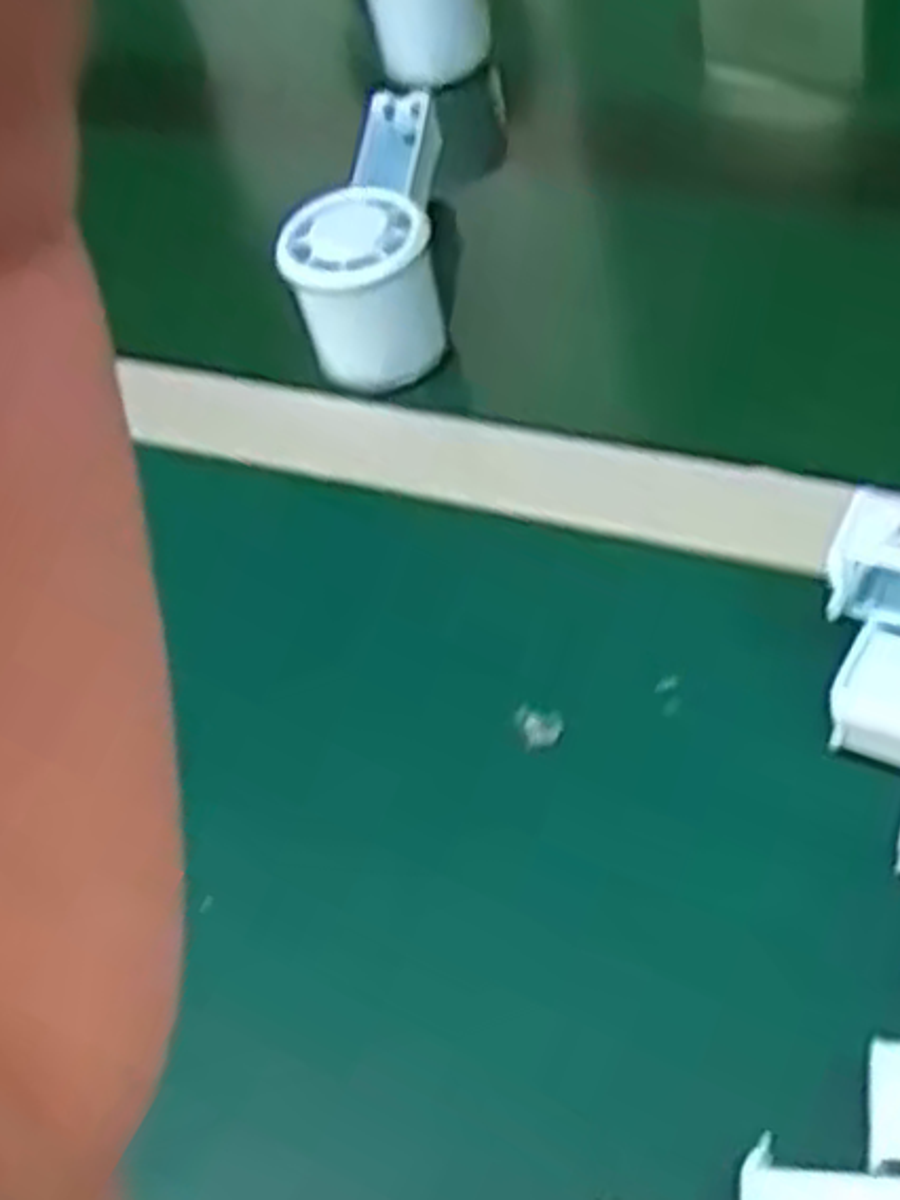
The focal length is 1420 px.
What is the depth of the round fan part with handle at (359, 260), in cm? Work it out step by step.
Endpoints: (379, 89), (389, 394)
True size ≈ 12.7 cm
Size in pixels = √((389 - 379)² + (394 - 89)²) = 305 px
Depth = focal length · true size / size in pixels = 1420 · 12.7 / 305 = 59.1 cm
